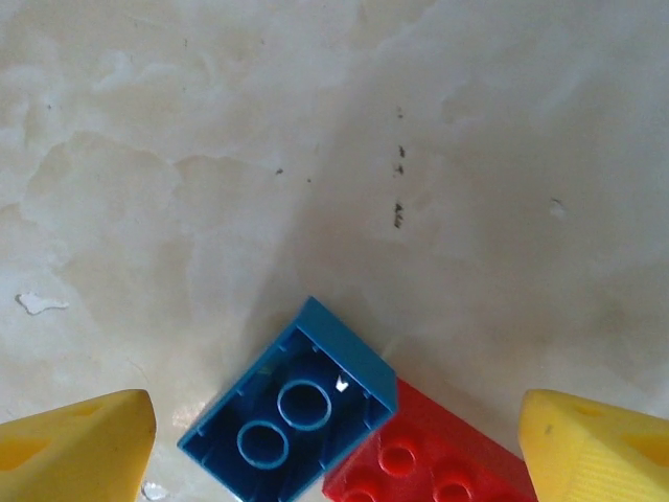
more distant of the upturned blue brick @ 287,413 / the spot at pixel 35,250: the spot at pixel 35,250
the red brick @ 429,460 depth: 10.0 centimetres
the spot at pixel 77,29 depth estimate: 10.8 centimetres
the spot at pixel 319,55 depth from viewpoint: 10.3 centimetres
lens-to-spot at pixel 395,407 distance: 9.5 centimetres
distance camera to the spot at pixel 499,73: 9.9 centimetres
